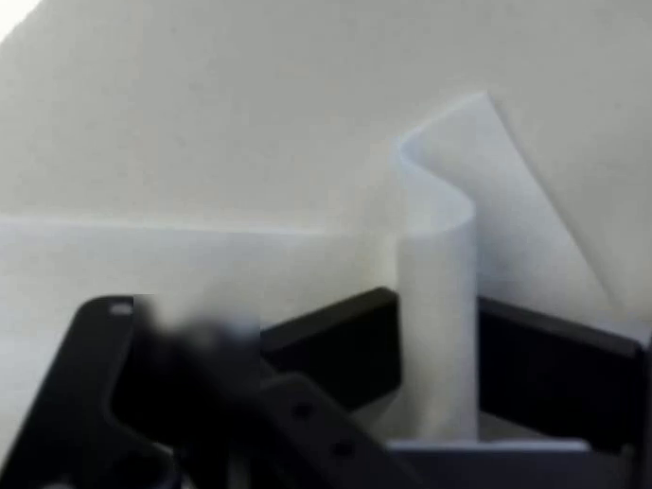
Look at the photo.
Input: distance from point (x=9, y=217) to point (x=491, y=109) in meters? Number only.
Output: 0.111
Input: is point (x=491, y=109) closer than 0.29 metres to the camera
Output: Yes
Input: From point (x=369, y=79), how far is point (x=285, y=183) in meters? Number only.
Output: 0.030
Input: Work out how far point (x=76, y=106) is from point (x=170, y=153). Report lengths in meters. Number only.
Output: 0.025
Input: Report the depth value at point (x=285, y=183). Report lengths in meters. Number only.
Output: 0.154
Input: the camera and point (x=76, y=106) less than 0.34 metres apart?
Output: Yes
